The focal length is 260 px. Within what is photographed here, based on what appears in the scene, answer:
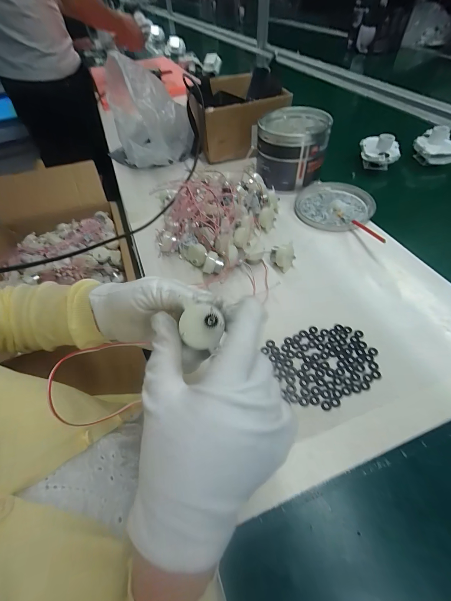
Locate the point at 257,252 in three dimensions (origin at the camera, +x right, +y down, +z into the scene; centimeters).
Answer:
(4.5, -6.8, 37.8)

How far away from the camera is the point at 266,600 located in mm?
180

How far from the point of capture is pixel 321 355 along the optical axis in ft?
0.989

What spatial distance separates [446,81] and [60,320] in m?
1.668

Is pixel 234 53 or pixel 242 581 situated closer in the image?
pixel 242 581

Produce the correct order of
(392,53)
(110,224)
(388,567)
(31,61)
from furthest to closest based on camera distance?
(392,53) > (31,61) > (110,224) > (388,567)

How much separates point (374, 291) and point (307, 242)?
0.419ft

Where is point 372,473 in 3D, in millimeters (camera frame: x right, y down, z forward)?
(130, 153, 228)

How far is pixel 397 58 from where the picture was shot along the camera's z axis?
1197mm

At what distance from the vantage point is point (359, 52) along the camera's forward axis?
3.773 feet

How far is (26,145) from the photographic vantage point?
1227 mm

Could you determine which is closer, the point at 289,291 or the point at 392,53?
the point at 289,291

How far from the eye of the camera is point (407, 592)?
183 mm

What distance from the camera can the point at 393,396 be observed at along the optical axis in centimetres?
26.9

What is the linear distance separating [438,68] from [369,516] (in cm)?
165.6

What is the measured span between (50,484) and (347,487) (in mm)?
241

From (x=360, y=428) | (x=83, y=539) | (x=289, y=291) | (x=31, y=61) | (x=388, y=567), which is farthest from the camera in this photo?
(x=31, y=61)

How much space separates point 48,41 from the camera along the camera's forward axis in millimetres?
849

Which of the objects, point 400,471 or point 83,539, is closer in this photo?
point 83,539

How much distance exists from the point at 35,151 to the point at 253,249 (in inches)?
57.40

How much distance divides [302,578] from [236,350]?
0.186 meters

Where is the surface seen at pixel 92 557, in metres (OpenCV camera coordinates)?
(-0.089, 0.171, 0.163)

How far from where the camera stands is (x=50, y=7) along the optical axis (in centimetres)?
82.3
